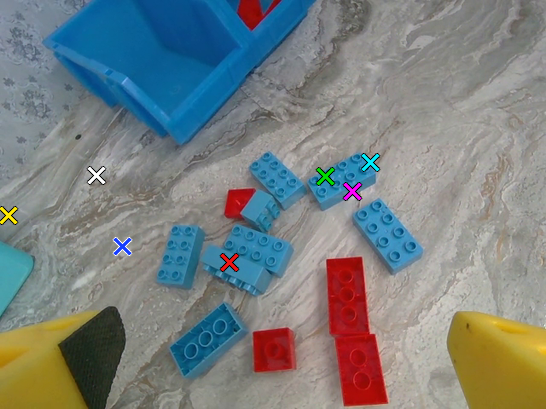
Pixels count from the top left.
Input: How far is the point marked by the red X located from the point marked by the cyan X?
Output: 7.2 inches
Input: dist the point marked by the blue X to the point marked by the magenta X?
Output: 10.7 inches
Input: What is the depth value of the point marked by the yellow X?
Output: 18.4 inches
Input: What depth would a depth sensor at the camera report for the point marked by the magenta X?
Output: 13.3 inches
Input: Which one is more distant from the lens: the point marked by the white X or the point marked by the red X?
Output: the point marked by the white X
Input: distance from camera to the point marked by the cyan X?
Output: 14.1 inches
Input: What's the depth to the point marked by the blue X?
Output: 15.4 inches
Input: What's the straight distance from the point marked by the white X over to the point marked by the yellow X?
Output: 5.6 inches
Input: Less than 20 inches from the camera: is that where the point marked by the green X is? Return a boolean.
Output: true
